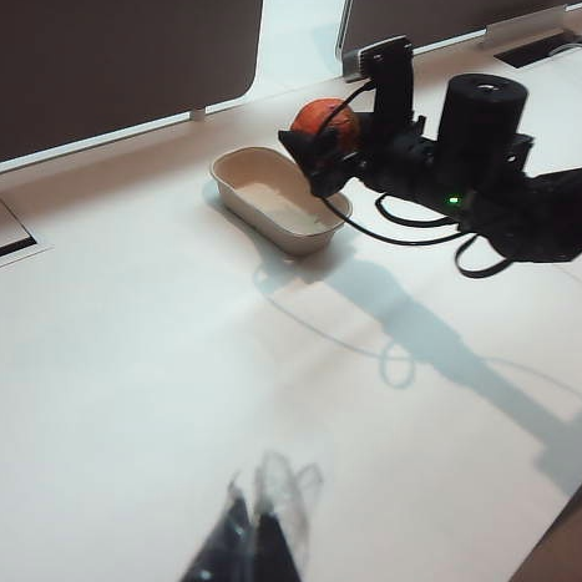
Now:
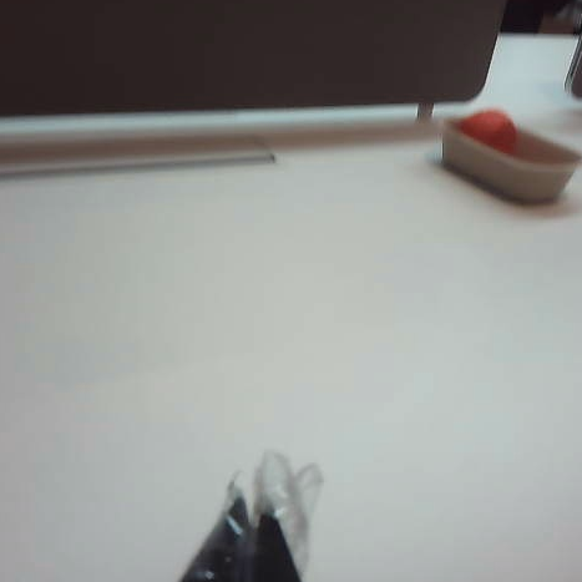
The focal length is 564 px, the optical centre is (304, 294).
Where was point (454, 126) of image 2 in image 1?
[225, 167]
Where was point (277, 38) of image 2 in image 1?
[1, 86]
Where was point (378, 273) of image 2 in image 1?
[165, 413]
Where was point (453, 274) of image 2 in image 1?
[237, 392]
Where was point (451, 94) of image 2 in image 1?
[221, 96]
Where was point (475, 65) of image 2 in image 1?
[240, 62]
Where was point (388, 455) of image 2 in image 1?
out of view
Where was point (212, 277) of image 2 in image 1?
out of view
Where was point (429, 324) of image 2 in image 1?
[218, 478]
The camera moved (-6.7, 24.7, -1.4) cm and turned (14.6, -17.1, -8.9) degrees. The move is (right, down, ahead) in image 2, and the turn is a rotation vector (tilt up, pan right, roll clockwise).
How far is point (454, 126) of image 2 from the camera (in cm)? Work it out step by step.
Match in image 1: (225, 167)
Lens distortion: small
Corrected for the turn = (225, 167) rotated by (-14.6, 17.1, 8.9) degrees = (404, 316)
Parallax in y = 316 - 126 = 190 px
Pixels from centre = 316 - 294 = 22 px
Depth = (focal length * move down - pixels from centre * move ahead) / parallax = (564 * 24.7 - 22 * (-1.4)) / 190 = (13930.8 - (-30.8)) / 190 = 13961.6 / 190 = 73.5 cm
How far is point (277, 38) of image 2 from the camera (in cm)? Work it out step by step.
Match in image 1: (1, 86)
Lens distortion: small
Corrected for the turn = (1, 86) rotated by (-14.6, 17.1, 8.9) degrees = (223, 225)
Parallax in y = 225 - 38 = 187 px
Pixels from centre = 225 - 294 = -69 px
Depth = (focal length * move down - pixels from centre * move ahead) / parallax = (564 * 24.7 - (-69) * (-1.4)) / 187 = (13930.8 - 96.6) / 187 = 13834.2 / 187 = 74.0 cm
